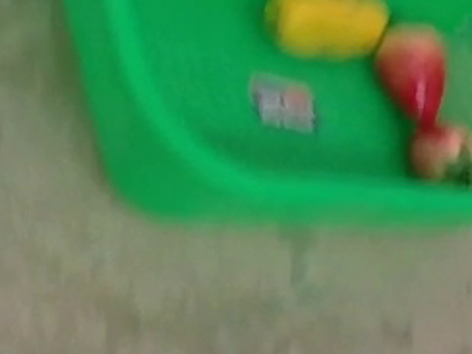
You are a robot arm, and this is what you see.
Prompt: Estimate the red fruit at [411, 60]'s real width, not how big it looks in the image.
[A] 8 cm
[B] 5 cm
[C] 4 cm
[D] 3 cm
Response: B

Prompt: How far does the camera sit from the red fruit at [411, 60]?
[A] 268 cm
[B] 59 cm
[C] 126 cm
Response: B

